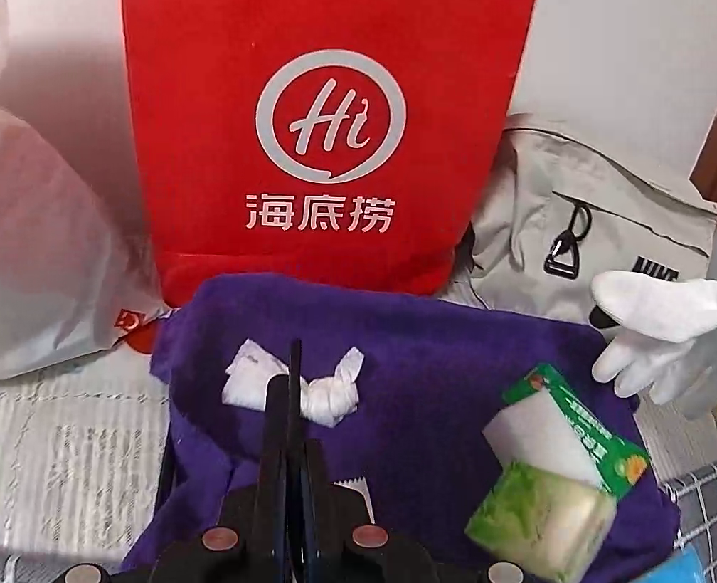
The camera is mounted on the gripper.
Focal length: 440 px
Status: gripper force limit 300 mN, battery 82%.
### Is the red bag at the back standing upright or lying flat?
The red bag is standing upright.

### Say which is nearer to the lens: the purple cloth located at [425, 359] or the point at [399, 164].
The point at [399, 164]

### Is the camera closer to the point at [399, 515] than to the point at [205, 321]?
Yes

### Along the viewing direction, how far away is the red Hi paper bag located at [325, 131]?
23.8 centimeters

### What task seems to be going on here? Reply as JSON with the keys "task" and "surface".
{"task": "picking up or sorting small items", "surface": "purple cloth"}

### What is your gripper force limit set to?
300 mN

### Is the point at [163, 16] nearer to the camera than the point at [551, 421], or the other way round?
The point at [163, 16]

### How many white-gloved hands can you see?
One gloved hand.

